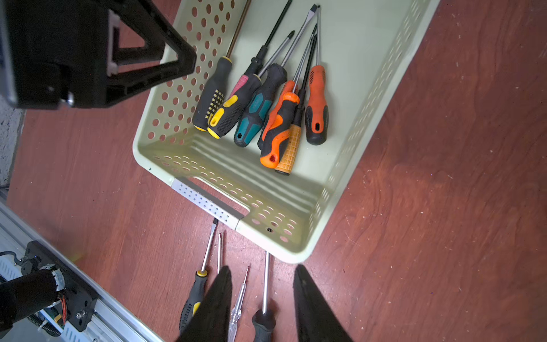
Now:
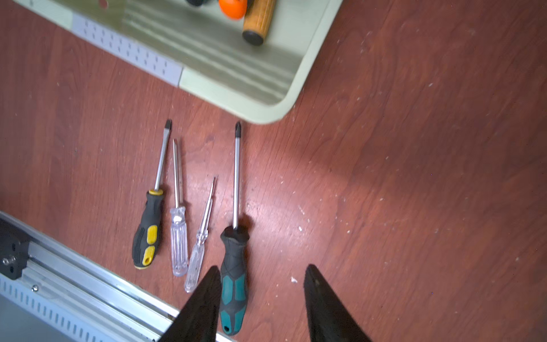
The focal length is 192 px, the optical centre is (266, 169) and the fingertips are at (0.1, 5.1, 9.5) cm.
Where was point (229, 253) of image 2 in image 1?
[258, 337]
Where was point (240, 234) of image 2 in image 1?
[268, 321]
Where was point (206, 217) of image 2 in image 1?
[240, 299]
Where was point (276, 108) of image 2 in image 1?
[300, 255]
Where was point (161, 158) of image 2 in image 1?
[208, 245]
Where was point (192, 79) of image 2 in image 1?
[244, 228]
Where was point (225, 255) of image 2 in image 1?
[255, 337]
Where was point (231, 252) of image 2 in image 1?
[260, 336]
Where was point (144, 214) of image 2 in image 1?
[191, 291]
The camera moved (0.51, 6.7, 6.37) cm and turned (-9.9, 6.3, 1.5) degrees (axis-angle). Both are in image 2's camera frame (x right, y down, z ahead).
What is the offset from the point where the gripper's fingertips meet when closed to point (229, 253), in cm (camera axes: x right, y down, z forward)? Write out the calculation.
In image 1: (258, 337)
Lens distortion: small, but non-square pixels can throw off triangulation
Estimated depth ≈ 19.1 cm
Right of the camera ≈ -3.6 cm
Down from the camera ≈ 7.8 cm
From the fingertips = (right, down, depth) - fingertips = (-3.6, 7.8, 19.1) - (0.1, 5.1, 9.5) = (-3.7, 2.7, 9.6) cm
Would the fingertips close on that exact spot? no
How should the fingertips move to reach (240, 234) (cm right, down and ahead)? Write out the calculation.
In image 1: (268, 321)
Lens distortion: small, but non-square pixels can throw off triangulation
Estimated depth ≈ 19.0 cm
Right of the camera ≈ -2.5 cm
Down from the camera ≈ 6.0 cm
From the fingertips = (right, down, depth) - fingertips = (-2.5, 6.0, 19.0) - (0.1, 5.1, 9.5) = (-2.6, 0.9, 9.5) cm
Would the fingertips close on that exact spot? no
